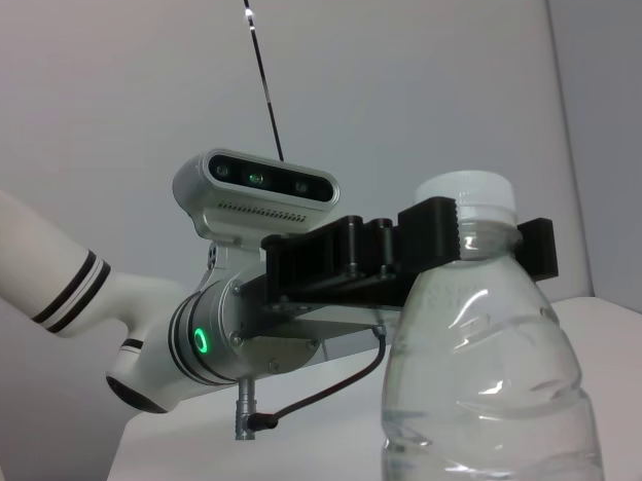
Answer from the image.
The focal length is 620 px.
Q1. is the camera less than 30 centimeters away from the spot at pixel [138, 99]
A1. no

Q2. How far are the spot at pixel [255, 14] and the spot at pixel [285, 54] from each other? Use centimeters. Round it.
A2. 5 centimeters

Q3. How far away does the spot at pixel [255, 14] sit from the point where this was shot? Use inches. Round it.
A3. 28 inches

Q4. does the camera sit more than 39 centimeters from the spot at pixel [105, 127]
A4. yes

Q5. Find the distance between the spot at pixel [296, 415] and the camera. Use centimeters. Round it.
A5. 64 centimeters

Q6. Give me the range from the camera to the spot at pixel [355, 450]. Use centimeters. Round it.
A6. 54 centimeters

